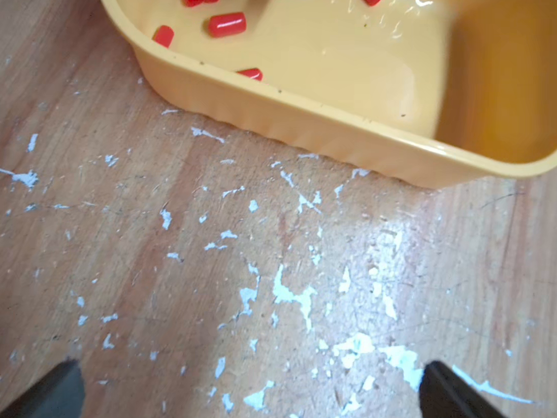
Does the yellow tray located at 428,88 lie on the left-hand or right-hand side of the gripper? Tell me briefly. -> right
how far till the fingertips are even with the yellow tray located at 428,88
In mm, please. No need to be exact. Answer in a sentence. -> That'd be 180 millimetres.
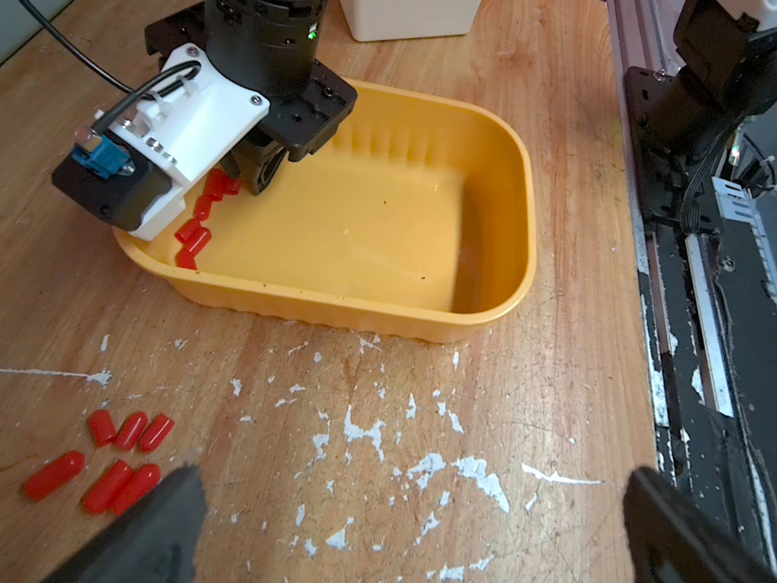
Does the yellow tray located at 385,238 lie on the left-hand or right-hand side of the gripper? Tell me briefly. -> left
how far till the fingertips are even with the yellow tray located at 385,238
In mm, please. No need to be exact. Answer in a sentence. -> That'd be 229 millimetres.
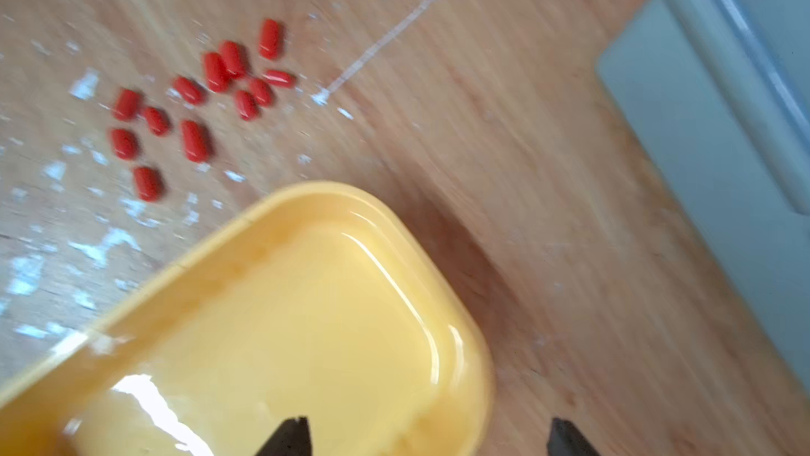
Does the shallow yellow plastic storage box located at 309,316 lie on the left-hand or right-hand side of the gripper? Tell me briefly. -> left
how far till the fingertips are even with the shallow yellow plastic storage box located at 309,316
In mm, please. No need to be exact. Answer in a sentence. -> That'd be 136 millimetres.
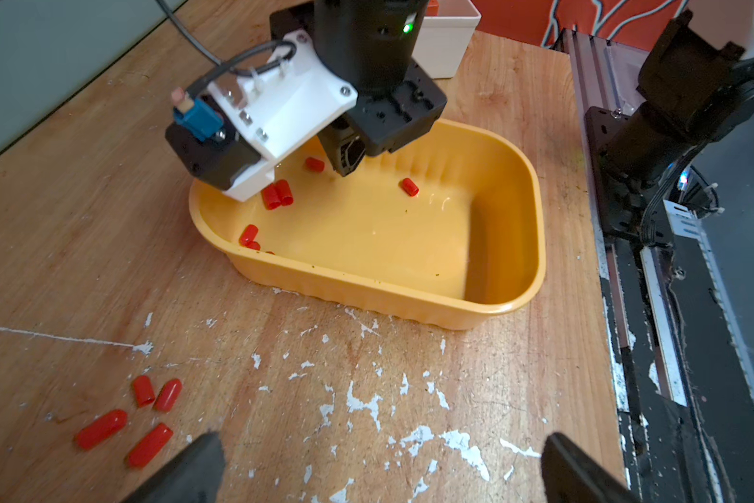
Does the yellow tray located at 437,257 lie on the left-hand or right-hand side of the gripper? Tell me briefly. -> right
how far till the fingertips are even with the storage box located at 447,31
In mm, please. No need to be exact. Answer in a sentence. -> That'd be 389 millimetres.
